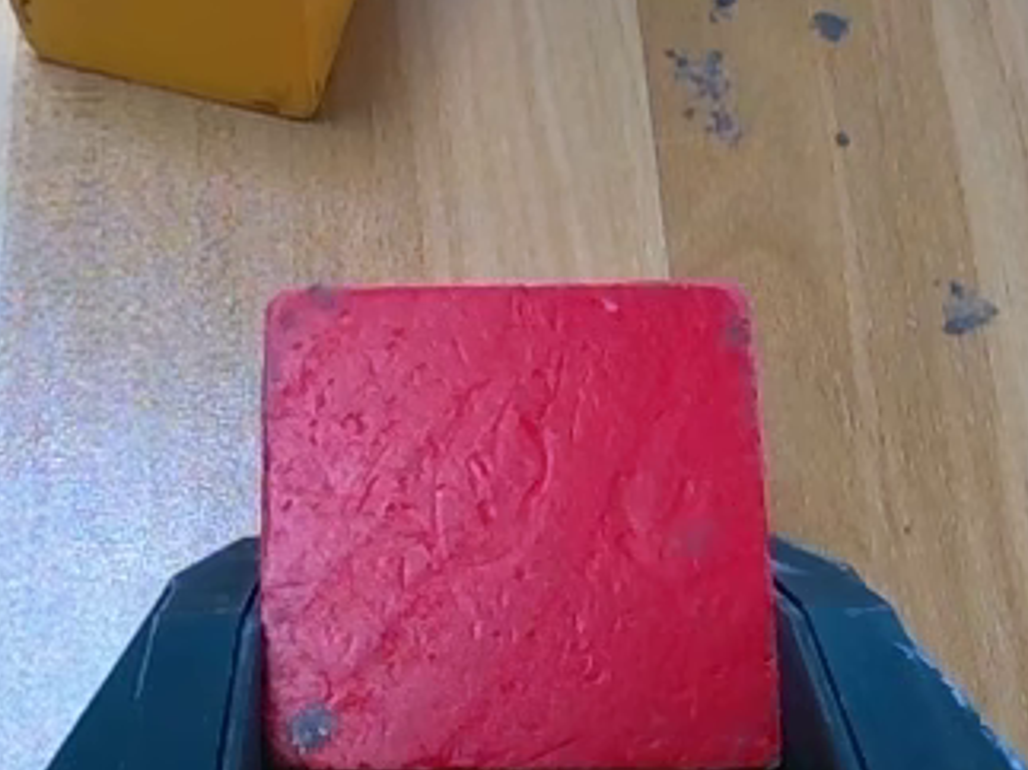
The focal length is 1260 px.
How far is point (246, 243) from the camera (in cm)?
15.6
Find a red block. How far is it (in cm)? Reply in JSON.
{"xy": [517, 532], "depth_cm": 10.4}
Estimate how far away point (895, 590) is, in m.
0.14
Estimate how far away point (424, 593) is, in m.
0.10
